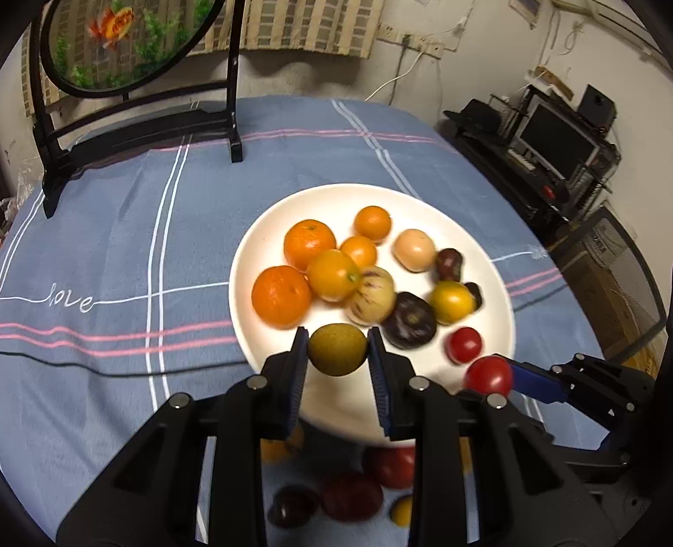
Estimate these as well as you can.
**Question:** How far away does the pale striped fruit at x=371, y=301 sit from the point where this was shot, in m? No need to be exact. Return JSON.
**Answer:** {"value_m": 0.18}

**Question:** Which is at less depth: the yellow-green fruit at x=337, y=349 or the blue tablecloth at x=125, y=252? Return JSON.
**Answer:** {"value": "yellow-green fruit"}

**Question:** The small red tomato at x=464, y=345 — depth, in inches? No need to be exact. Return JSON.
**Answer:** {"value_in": 7}

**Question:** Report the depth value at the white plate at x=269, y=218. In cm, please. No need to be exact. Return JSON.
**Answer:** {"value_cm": 22}

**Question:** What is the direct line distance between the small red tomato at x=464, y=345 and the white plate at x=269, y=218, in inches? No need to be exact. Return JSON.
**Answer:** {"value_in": 8}

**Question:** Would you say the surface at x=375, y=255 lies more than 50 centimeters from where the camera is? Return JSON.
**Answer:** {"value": false}

